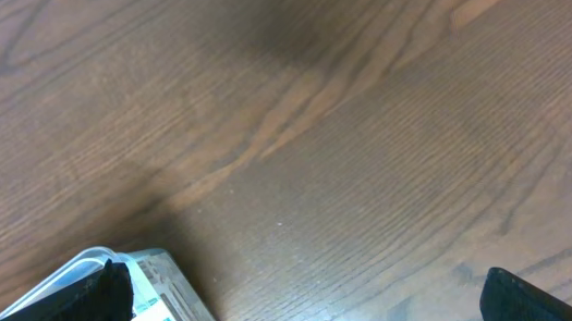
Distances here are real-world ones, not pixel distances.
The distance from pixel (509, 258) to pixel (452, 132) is 4.8in.
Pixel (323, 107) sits 13.4in from the camera.
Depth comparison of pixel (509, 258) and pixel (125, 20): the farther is pixel (125, 20).
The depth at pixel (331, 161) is 13.1in.
